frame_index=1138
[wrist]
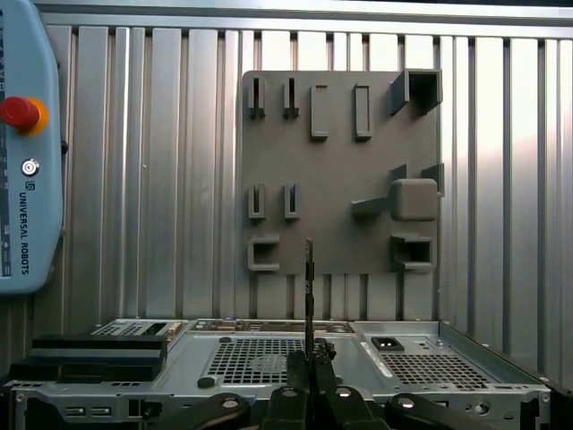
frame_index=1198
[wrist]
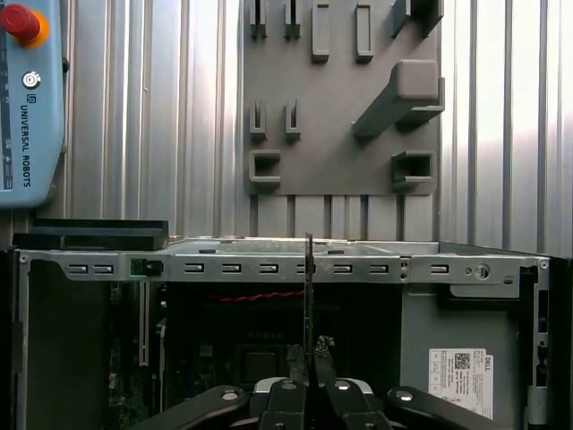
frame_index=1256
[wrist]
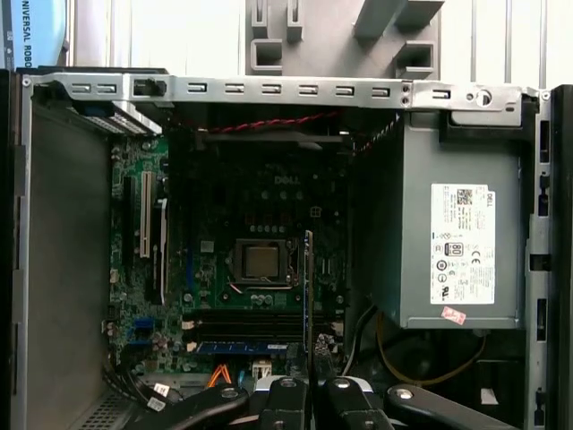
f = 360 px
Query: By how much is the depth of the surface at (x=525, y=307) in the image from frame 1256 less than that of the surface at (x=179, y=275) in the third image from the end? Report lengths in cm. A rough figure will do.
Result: 15
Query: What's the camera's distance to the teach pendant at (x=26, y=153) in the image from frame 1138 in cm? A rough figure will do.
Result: 34
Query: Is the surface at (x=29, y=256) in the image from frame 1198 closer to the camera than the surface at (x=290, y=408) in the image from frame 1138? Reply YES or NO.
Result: NO
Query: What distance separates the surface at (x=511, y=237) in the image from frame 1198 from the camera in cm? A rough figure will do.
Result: 38
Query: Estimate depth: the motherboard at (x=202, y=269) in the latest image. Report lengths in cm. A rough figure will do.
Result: 37
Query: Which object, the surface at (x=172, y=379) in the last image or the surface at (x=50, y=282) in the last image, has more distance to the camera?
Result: surface at (x=172, y=379) in the last image
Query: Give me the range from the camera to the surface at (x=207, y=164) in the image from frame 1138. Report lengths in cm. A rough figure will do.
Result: 38
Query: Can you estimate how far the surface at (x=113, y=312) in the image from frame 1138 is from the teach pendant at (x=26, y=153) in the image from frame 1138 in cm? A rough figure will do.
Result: 18
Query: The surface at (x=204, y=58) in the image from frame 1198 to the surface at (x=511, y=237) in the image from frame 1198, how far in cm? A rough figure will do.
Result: 38
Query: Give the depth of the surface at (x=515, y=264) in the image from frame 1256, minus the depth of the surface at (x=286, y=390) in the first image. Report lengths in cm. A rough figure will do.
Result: 11
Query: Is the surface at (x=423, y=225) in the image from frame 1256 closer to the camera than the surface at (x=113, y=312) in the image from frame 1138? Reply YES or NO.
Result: YES
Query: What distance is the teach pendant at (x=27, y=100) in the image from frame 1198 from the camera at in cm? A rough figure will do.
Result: 34
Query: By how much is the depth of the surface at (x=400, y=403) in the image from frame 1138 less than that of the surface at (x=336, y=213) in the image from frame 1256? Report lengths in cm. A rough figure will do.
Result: 25
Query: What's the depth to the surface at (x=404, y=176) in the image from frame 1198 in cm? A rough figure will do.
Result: 35
